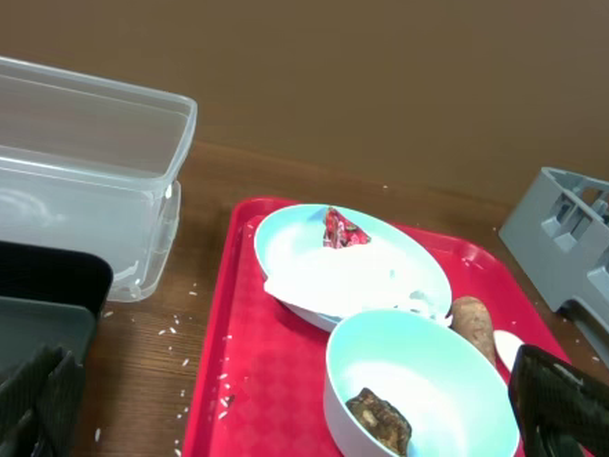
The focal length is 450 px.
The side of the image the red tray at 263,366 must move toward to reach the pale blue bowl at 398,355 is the right.
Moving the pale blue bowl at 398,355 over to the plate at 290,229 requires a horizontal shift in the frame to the left.
